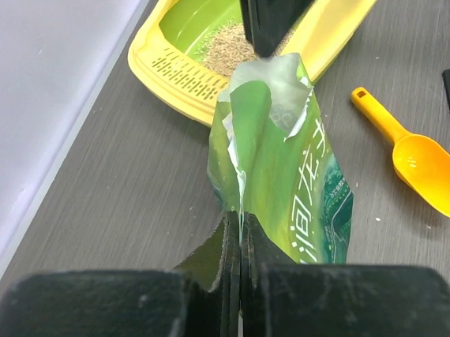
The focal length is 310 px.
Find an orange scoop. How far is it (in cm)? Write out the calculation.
Pixel: (423, 164)
Opposite edges: (396, 173), (429, 138)
Span in pixels = √((429 - 396)² + (173 - 138)²) = 48 px
Actual span ≈ 6.0 cm
Distance = focal length × actual span / span in pixels = 310 × 6.0 / 48 = 38.8 cm
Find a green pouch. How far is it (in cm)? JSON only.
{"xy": [272, 167], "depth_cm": 19.4}
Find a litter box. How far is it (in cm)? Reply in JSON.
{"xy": [167, 49], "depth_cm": 45.9}
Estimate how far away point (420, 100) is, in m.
0.457
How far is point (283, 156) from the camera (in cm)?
21.0
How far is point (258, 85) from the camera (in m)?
0.196
